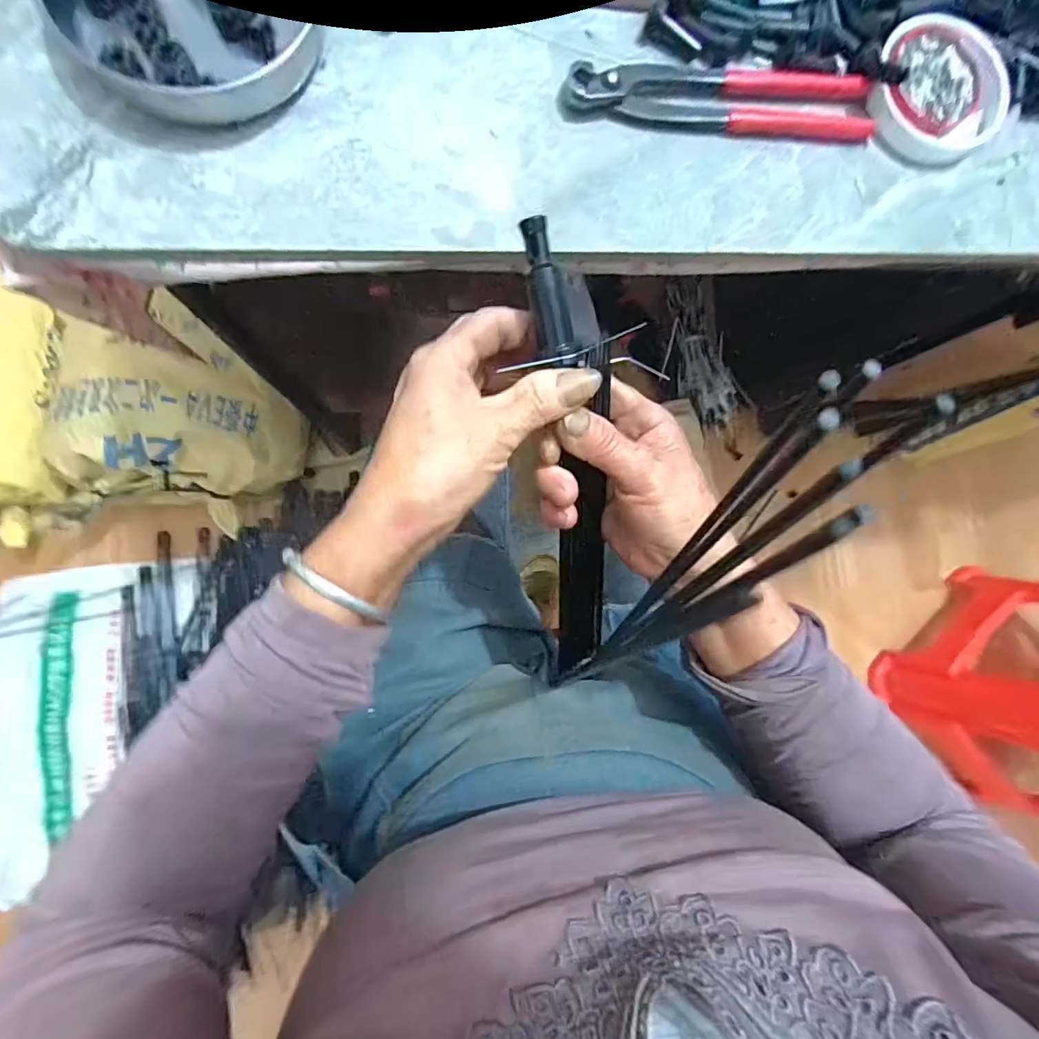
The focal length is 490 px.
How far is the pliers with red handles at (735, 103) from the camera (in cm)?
30.9
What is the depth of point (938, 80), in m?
0.32
